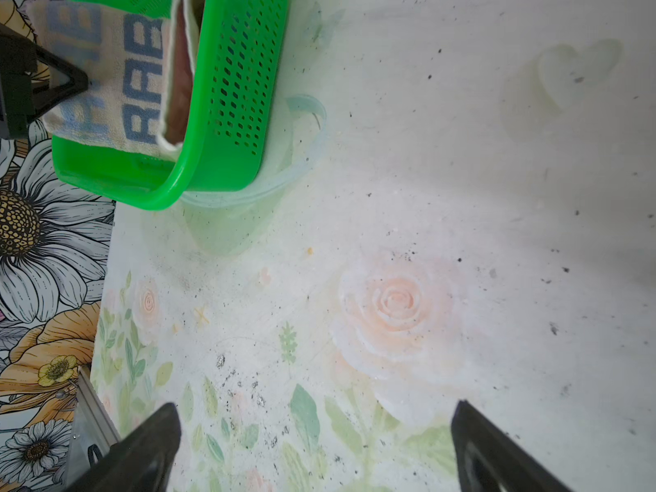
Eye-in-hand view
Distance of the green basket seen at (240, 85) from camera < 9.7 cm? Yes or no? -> no
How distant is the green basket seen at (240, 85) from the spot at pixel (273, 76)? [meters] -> Straight line: 0.056 m.
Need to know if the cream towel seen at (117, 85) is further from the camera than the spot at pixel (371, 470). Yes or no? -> yes
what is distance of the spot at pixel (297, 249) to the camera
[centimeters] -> It's 25.5 cm away.
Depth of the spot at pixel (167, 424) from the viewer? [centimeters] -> Looks like 8.1 cm.
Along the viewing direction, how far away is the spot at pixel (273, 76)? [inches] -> The spot at pixel (273, 76) sits about 10.8 in away.
